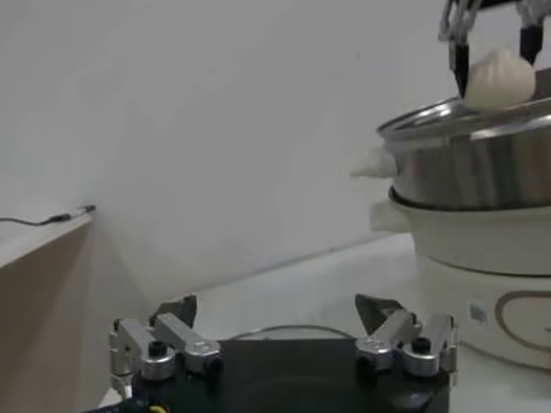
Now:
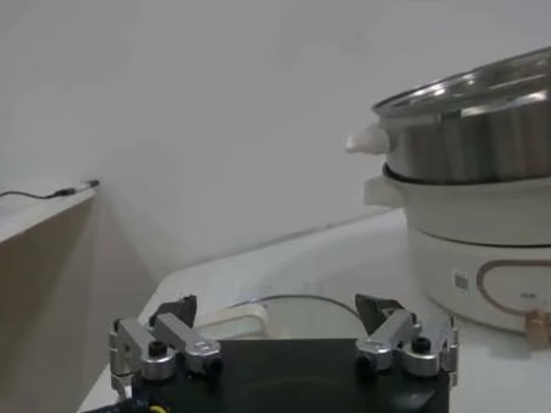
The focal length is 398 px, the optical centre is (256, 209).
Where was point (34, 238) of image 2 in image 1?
[27, 265]
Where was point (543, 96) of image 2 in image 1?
out of view
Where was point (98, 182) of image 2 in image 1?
[94, 207]
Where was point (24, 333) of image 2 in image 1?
[16, 365]
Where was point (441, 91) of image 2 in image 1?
[447, 111]
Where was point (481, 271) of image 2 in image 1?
[500, 302]
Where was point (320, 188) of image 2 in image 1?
[322, 212]
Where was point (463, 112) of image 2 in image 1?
[473, 135]
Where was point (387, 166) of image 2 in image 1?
[393, 190]
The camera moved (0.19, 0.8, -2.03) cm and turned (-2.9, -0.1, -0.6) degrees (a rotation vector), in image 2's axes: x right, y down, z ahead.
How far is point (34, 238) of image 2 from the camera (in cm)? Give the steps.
In image 1: (27, 265)
Lens distortion: small
Corrected for the turn = (27, 265) rotated by (2.9, 0.1, 0.6) degrees = (29, 242)
Parallax in x = 29 − 34 = -5 px, too small to triangulate
Estimated depth ≈ 83.0 cm
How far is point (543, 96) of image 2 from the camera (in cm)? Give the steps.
In image 1: out of view, so can't triangulate
Estimated depth ≈ 26.8 cm
